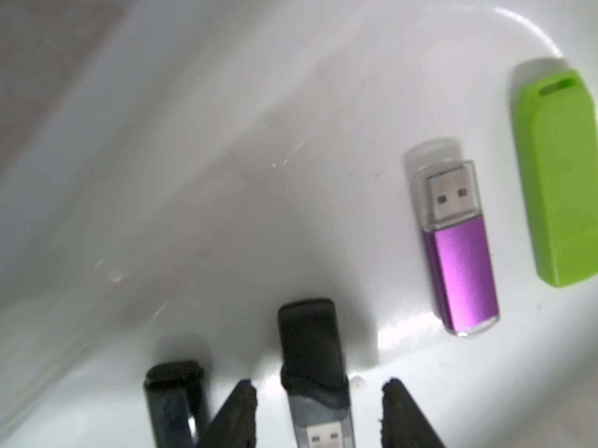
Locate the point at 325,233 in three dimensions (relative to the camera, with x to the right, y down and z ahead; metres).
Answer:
(0.008, 0.003, 0.094)

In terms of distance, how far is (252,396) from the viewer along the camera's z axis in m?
0.091

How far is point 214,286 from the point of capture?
99 millimetres

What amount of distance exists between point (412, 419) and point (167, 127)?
0.093 metres

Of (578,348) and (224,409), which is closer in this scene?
(224,409)

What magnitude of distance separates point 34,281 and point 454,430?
144 millimetres

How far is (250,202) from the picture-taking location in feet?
0.303

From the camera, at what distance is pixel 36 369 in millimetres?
108

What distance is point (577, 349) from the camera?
101 millimetres

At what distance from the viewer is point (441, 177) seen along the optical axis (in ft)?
0.279

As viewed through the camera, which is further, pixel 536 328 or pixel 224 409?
pixel 536 328

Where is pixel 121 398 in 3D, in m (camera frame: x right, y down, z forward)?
(-0.056, 0.052, 0.109)

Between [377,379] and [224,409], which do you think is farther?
[377,379]

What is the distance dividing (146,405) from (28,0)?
10.7 centimetres

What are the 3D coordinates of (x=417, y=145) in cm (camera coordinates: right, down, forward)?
(3.4, -2.1, 8.6)

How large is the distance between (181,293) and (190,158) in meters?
0.038

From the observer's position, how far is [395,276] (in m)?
0.097

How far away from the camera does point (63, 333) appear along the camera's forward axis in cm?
10.4

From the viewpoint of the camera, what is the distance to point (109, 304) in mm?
102

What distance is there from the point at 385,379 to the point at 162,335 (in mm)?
73
